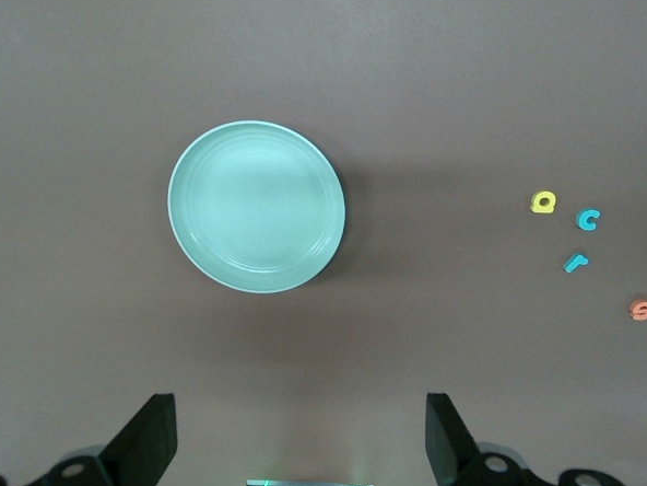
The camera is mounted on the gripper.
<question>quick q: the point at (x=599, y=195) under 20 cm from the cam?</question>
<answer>No.</answer>
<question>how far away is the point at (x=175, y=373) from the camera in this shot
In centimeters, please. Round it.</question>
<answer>59 cm.</answer>
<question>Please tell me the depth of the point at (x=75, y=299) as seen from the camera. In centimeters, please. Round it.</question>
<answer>55 cm.</answer>
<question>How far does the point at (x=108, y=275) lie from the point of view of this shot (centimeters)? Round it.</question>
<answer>54 cm.</answer>
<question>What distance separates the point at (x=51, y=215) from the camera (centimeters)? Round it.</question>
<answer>51 cm.</answer>
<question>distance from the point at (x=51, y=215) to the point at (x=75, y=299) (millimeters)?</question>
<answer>114 mm.</answer>
